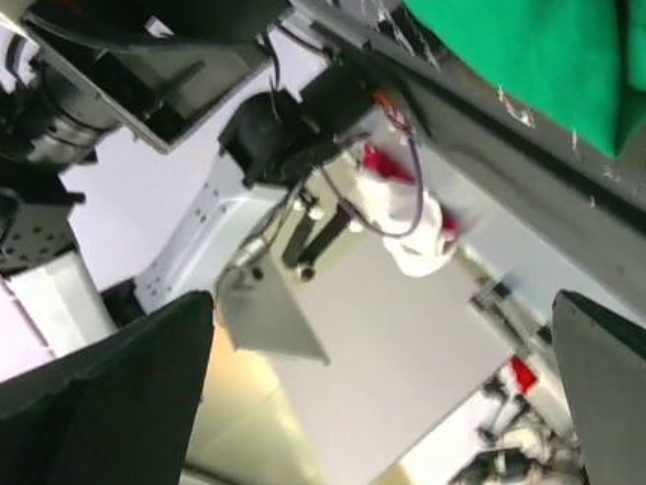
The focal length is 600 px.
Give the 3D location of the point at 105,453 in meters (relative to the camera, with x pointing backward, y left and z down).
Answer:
(-0.097, 0.034, 0.033)

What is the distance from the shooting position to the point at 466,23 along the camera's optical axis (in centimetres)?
16.4

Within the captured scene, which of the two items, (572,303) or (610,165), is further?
(610,165)

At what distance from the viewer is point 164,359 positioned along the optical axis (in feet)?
0.39

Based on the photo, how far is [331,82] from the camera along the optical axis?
56.0 centimetres

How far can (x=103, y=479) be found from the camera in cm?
9.7

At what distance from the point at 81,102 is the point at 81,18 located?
60 millimetres

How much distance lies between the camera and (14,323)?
90.2 cm

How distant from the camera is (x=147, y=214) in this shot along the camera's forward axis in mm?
944

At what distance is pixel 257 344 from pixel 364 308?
1.63 meters

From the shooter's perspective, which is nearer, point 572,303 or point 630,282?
point 572,303

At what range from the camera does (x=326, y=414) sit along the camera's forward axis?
2.54m

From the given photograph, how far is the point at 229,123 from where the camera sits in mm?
572

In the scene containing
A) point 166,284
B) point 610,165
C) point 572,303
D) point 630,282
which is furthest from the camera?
point 166,284

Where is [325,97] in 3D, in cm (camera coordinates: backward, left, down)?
(-55.9, -0.3, -13.7)

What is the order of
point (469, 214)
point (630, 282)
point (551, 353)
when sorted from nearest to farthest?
point (630, 282), point (469, 214), point (551, 353)

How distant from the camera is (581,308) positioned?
123 millimetres

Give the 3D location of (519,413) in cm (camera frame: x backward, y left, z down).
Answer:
(-111.1, -37.5, 32.6)

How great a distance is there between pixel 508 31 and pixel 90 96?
288 millimetres

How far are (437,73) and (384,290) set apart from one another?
2290 millimetres

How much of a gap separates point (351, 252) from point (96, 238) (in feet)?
6.18

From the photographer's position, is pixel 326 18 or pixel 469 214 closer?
pixel 326 18

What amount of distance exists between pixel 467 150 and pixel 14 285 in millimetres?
363
